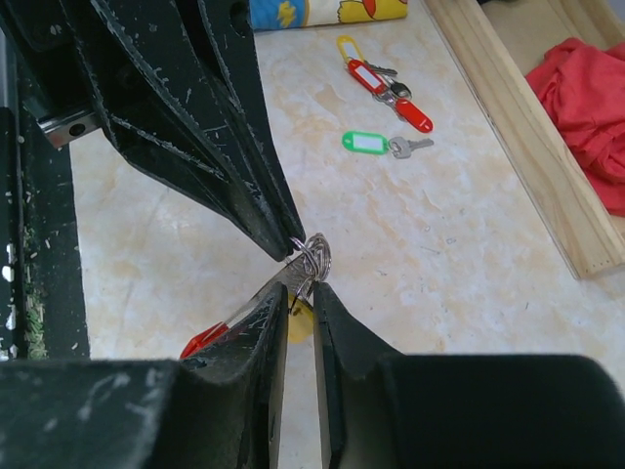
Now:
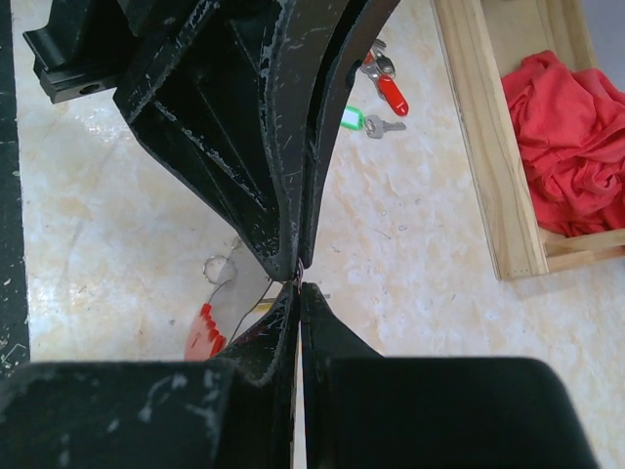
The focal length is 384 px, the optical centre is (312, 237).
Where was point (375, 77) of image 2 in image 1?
[392, 102]
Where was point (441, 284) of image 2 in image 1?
[509, 294]
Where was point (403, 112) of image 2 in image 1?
[428, 129]
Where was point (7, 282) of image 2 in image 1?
[74, 347]
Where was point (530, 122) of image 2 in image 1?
[567, 107]
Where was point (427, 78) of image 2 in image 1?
[446, 93]
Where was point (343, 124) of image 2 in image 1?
[366, 151]
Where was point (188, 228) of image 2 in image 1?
[231, 272]
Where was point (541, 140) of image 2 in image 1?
[585, 121]
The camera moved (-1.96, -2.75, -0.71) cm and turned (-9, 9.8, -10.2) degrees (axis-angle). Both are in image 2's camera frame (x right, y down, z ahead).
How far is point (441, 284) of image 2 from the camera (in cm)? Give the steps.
Match in image 1: (509, 294)
Lens distortion: small
Without the rotation = (509, 294) rotated by (9, -9.8, 10.2) degrees = (423, 257)
Shift in y = 257 - 284 = -27 px
Pixels from centre = 257 - 237 = 20 px
Depth = (focal length · move down - pixels from centre · move ahead) / shift = (384 · (-2.75) - 20 · (-0.71)) / (-27) = (-1056 - (-14.2)) / (-27) = -1041.8 / (-27) = 38.6 cm
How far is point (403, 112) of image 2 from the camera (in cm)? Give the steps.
Match in image 1: (428, 129)
Lens distortion: small
Without the rotation = (428, 129) rotated by (9, -9.8, 10.2) degrees = (386, 84)
Shift in y = 84 - 112 = -28 px
Pixels from centre = 84 - 237 = -153 px
Depth = (focal length · move down - pixels from centre · move ahead) / shift = (384 · (-2.75) - (-153) · (-0.71)) / (-28) = (-1056 - 108.63) / (-28) = -1164.63 / (-28) = 41.6 cm
